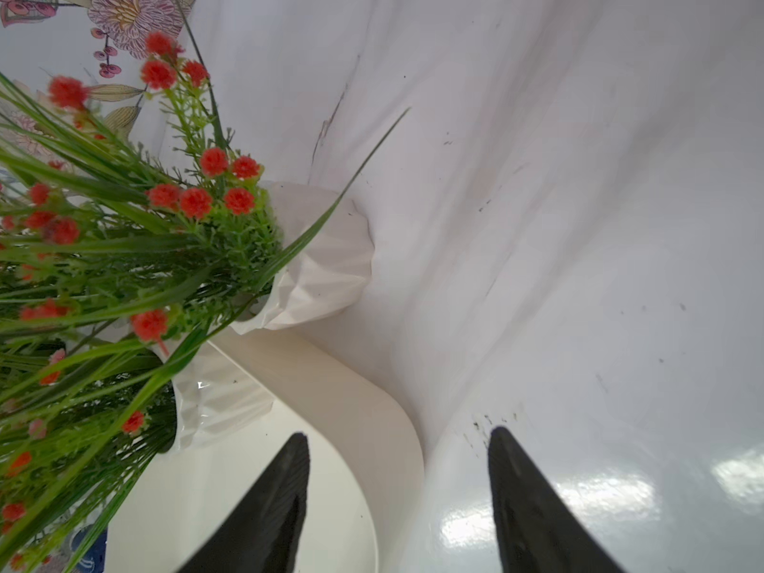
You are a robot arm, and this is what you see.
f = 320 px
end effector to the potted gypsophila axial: 2.0 in
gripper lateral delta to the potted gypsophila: 6.8 in to the left
